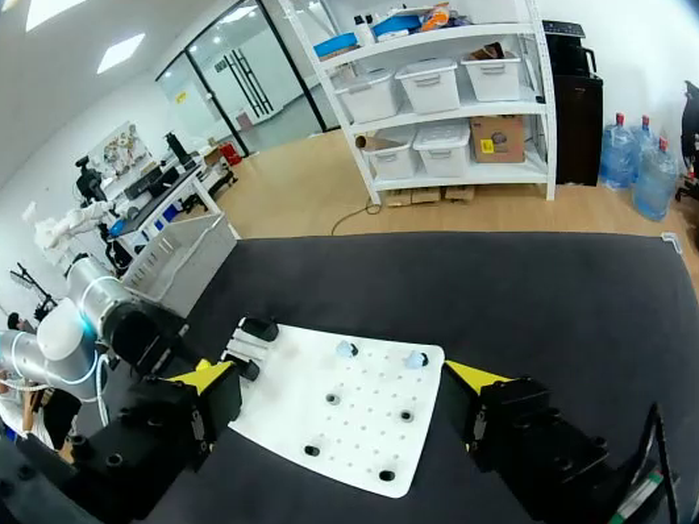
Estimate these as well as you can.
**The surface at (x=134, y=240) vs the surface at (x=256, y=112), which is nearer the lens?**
The surface at (x=134, y=240), by the look of it.

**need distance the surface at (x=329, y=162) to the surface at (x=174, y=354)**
Approximately 266 centimeters.

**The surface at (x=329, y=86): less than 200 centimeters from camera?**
yes

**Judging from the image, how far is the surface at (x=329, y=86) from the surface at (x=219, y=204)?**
Around 245 centimeters, point to point.

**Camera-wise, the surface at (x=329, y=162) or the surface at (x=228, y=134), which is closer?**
I'd say the surface at (x=329, y=162).

